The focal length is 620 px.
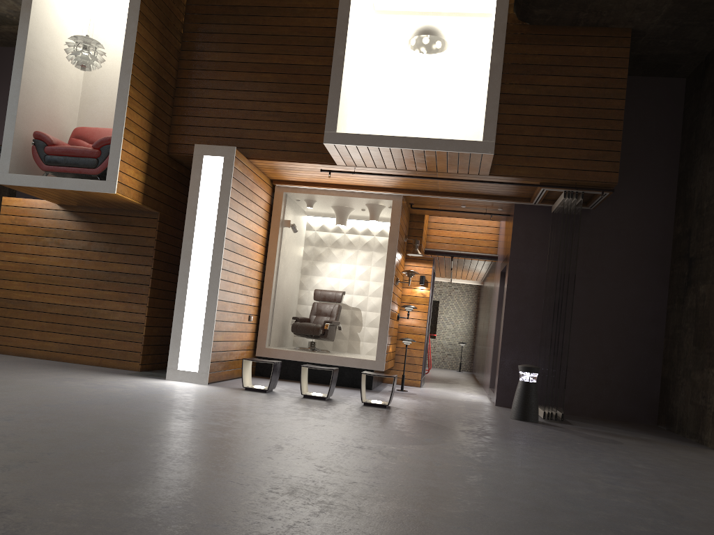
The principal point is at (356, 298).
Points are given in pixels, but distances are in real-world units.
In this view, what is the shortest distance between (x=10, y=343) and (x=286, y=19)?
5998 mm

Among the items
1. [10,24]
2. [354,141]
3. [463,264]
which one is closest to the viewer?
[354,141]

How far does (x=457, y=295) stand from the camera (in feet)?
61.2

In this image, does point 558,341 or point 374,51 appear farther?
point 374,51

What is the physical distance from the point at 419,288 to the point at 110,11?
648 cm

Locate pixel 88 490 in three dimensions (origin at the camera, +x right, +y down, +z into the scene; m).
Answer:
(-1.30, 0.93, 2.98)

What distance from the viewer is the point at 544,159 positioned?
788cm

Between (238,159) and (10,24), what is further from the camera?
(10,24)

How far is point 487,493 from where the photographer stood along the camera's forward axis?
3767mm

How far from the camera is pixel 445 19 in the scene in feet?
29.5

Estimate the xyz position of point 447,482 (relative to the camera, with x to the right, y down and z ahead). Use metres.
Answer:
(0.58, 1.18, 3.95)

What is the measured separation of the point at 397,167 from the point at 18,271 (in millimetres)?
5614

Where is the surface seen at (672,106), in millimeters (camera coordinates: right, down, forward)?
(4617, -2814, 9037)

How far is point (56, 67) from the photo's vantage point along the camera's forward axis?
8.38m

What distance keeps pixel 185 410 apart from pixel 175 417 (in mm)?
418

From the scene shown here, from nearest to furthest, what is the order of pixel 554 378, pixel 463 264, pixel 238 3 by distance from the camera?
1. pixel 554 378
2. pixel 238 3
3. pixel 463 264

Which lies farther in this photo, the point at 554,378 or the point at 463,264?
the point at 463,264

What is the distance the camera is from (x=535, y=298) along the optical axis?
9.15 meters

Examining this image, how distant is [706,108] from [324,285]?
6.45 meters

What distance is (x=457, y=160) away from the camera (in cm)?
746

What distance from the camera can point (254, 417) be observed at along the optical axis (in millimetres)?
5674

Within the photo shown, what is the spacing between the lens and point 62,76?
8.51 metres

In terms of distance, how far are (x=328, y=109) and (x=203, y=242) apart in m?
2.32
